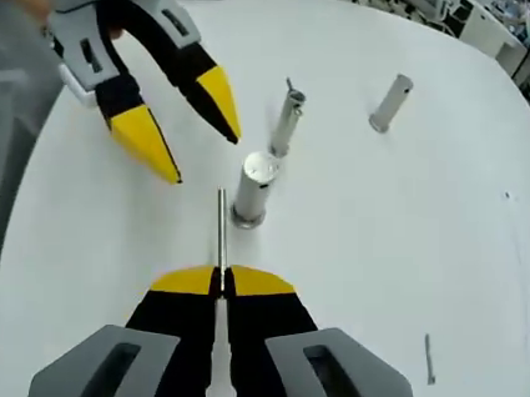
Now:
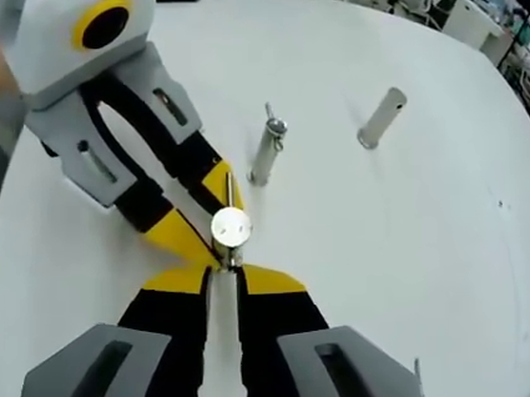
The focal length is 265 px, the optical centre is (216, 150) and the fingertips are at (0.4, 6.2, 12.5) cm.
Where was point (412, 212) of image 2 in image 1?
[421, 192]
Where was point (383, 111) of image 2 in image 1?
[392, 96]
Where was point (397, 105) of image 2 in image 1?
[404, 89]
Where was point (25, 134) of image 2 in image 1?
[55, 111]
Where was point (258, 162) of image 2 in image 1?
[279, 134]
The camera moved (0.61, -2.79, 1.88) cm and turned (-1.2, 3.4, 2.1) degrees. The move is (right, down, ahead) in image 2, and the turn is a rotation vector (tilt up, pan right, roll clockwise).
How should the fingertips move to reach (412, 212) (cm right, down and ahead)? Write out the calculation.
In image 1: (421, 192)
Lens distortion: too large to triangulate
Depth by eye: about 19.1 cm
Right of the camera: about 18.1 cm
Down from the camera: about 5.8 cm
From the fingertips = (right, down, depth) - fingertips = (18.1, 5.8, 19.1) - (0.4, 6.2, 12.5) = (17.7, -0.4, 6.6) cm
Would the fingertips close on that exact spot? no
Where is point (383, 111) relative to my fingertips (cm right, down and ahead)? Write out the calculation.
In image 1: (392, 96)
Lens distortion: too large to triangulate
Depth by eye: about 19.9 cm
Right of the camera: about 14.7 cm
Down from the camera: about -3.4 cm
From the fingertips = (right, down, depth) - fingertips = (14.7, -3.4, 19.9) - (0.4, 6.2, 12.5) = (14.3, -9.6, 7.4) cm
Would the fingertips close on that exact spot? no
